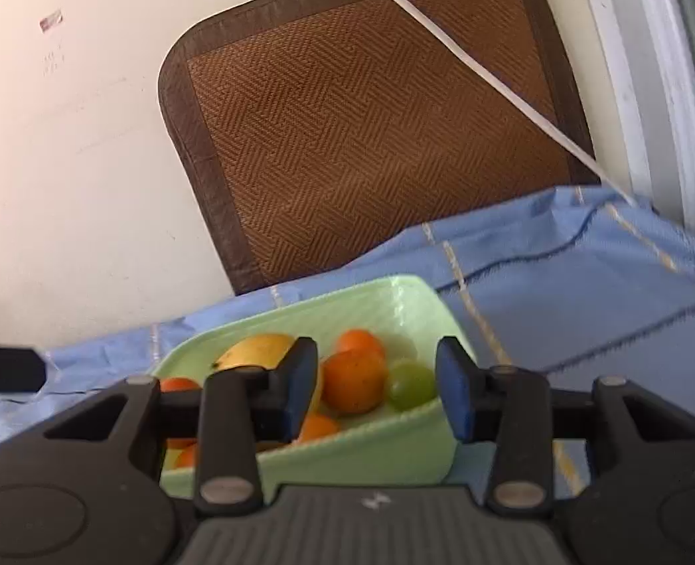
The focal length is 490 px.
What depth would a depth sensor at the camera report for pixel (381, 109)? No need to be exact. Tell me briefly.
I'd say 434 millimeters.
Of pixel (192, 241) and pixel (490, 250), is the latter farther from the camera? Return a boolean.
false
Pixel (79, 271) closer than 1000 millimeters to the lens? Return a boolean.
true
